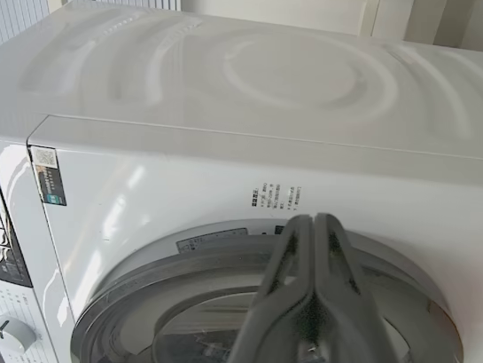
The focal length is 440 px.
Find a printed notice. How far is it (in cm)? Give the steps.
Pixel: (278, 198)
Edges: (252, 195), (300, 197)
Size in the image = sqrt((300 - 252)**2 + (197 - 195)**2) = 48 px
True size ~ 4.9 cm
Depth = focal length * true size / size in the image = 440 * 4.9 / 48 = 44.9 cm
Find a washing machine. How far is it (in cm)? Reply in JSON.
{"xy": [125, 149], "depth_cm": 41.3}
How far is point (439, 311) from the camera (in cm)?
48.1
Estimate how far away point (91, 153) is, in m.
0.410
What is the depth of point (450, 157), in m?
0.463
